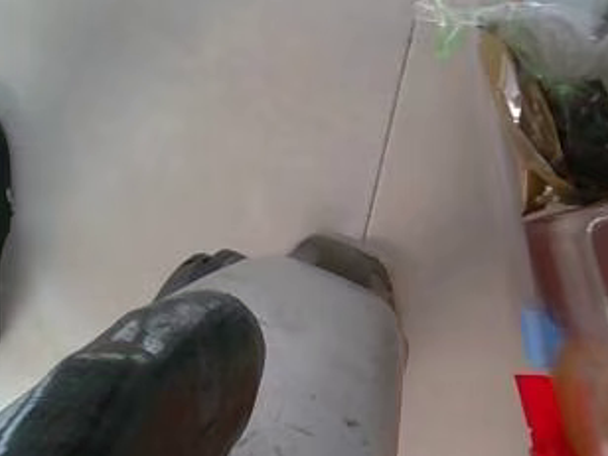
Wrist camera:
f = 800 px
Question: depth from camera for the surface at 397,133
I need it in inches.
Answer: around 24.2 in

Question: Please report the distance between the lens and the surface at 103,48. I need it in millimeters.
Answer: around 636 mm

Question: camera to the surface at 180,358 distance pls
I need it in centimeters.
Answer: around 8.2 cm

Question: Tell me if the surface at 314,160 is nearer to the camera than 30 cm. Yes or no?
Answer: no

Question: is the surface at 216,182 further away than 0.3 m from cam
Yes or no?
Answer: yes

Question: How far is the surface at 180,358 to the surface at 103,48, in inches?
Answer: around 23.2 in

